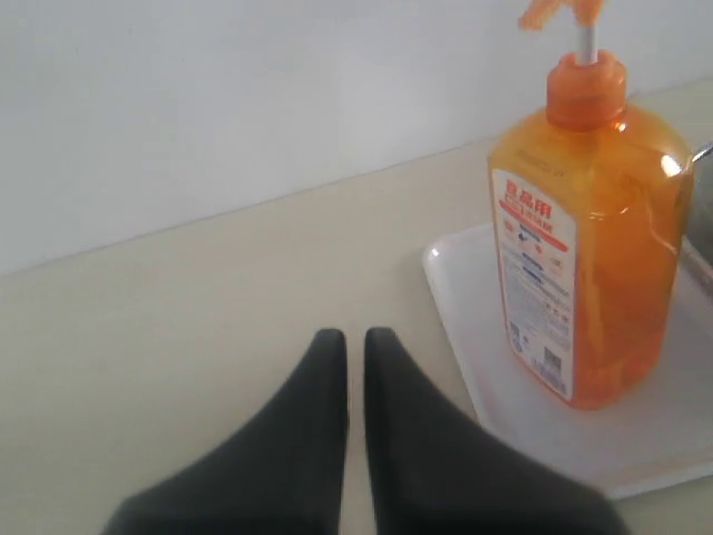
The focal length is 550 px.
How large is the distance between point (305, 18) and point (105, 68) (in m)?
0.197

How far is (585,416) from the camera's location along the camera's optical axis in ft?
1.280

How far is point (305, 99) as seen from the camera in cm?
58.1

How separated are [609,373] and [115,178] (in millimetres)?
520

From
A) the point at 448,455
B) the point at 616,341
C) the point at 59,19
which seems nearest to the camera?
the point at 448,455

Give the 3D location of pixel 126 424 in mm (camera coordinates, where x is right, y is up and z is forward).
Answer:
(-194, -154, 470)

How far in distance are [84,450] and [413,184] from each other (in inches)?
16.29

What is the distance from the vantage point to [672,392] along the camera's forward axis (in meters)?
0.389

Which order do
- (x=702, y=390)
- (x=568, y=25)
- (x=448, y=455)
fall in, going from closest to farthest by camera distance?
(x=448, y=455) < (x=702, y=390) < (x=568, y=25)

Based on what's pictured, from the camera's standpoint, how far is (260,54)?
0.540 metres

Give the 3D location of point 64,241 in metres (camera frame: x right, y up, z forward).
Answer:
(-0.343, 0.001, 0.653)

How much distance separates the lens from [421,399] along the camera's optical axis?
0.082 meters

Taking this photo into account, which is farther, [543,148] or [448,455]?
[543,148]

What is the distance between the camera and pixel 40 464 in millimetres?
461

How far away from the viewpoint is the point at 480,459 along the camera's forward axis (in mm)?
65

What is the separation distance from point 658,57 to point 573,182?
43.9 cm

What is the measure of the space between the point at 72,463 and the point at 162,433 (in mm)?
76

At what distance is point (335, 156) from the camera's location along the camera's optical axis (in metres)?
0.636

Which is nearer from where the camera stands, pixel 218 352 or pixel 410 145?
pixel 218 352

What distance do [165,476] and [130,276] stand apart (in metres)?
0.257

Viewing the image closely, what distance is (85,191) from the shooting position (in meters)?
0.612

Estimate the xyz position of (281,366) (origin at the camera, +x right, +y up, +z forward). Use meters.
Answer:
(-0.064, -0.108, 0.479)

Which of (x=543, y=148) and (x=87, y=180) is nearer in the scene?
(x=543, y=148)
